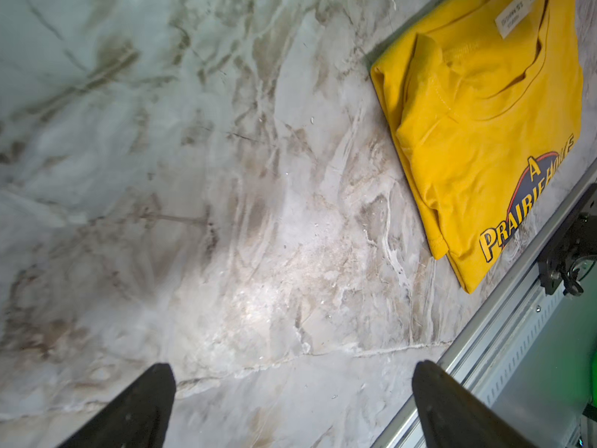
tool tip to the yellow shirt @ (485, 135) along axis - 183 mm
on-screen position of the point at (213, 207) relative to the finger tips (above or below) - above
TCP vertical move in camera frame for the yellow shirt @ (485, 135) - up
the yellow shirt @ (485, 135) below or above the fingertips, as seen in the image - above
